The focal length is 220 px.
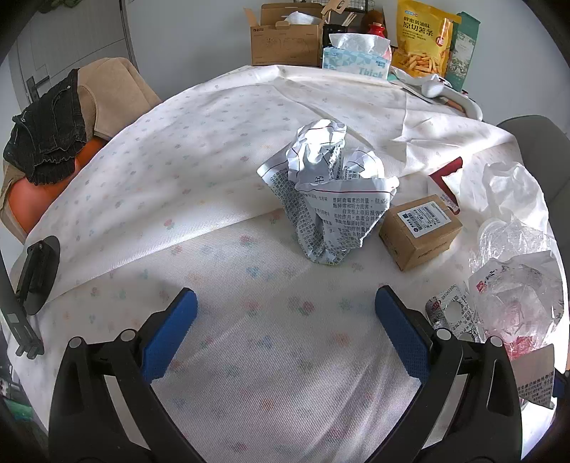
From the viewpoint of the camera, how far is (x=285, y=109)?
9.65 inches

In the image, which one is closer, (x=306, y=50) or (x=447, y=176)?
(x=447, y=176)

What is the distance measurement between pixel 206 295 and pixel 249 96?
0.932 ft

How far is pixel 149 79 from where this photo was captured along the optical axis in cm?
106.5

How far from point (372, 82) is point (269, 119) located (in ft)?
0.859

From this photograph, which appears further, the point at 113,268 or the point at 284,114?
the point at 284,114

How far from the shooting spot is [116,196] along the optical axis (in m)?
0.163

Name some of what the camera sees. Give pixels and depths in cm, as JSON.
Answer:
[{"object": "white dotted tablecloth", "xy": [199, 171], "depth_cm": 17.6}, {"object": "white barcode label", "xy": [419, 228], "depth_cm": 10.7}]

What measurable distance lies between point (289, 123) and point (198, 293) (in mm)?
193

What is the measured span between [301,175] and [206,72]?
1.276 metres

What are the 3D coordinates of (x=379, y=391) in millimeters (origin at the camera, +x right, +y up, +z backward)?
(48, -84, -81)

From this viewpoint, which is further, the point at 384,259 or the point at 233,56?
the point at 233,56

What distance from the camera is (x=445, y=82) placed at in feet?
1.042

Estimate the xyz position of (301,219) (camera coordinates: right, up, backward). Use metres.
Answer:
(0.008, 0.005, -0.116)

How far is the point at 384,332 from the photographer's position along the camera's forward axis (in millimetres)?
101

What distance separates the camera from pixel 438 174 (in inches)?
6.91

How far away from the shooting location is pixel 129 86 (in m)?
0.310

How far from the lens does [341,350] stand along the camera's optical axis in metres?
0.097
